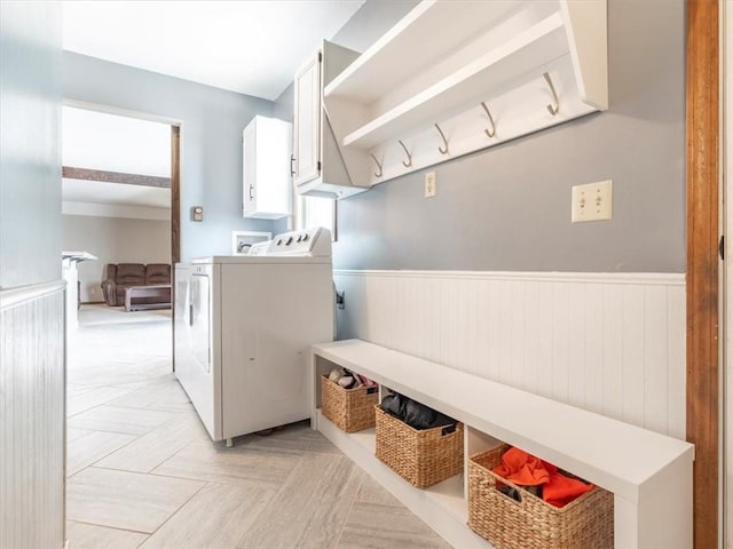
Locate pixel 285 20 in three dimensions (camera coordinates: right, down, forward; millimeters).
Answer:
(-524, -1655, 2426)

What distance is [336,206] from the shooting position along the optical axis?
8.59 feet

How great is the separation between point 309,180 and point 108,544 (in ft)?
5.95

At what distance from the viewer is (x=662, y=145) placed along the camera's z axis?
101cm

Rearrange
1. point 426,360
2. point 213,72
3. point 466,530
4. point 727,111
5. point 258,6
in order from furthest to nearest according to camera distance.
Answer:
point 213,72 → point 258,6 → point 426,360 → point 466,530 → point 727,111

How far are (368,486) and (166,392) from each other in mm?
1804

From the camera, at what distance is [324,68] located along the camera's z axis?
207 cm

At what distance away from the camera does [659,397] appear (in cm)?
100

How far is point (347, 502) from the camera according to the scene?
1.40 meters

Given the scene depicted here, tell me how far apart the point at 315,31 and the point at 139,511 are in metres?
2.84

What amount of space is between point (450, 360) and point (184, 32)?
108 inches

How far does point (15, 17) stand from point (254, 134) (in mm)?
2585

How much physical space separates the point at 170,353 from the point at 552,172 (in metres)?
3.80

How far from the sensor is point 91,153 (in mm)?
5578

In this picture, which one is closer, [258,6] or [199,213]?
[258,6]

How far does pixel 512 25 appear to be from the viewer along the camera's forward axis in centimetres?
137

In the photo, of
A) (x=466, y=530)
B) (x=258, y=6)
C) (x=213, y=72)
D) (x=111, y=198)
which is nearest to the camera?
(x=466, y=530)

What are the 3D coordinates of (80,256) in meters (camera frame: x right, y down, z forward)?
(-4.09, -0.25, 5.34)

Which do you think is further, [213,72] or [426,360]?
[213,72]

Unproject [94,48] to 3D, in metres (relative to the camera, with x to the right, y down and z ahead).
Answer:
(-1.97, -1.64, 2.70)

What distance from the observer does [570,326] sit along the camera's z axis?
120 centimetres

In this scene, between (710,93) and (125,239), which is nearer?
(710,93)

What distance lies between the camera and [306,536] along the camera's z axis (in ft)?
4.03
